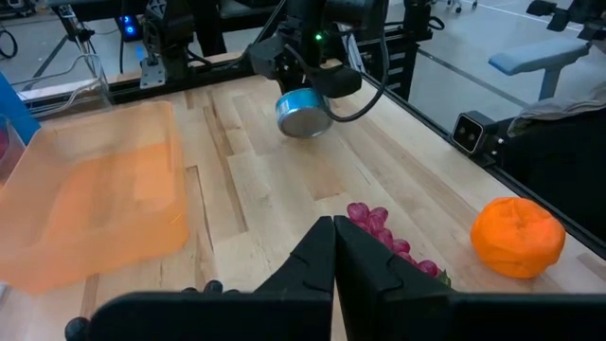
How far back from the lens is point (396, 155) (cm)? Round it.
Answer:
45
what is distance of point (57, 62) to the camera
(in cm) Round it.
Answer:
334
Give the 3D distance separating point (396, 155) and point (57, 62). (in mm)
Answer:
4249
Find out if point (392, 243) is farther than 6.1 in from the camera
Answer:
Yes.
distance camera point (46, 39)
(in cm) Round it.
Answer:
400
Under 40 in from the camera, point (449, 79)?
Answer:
No.
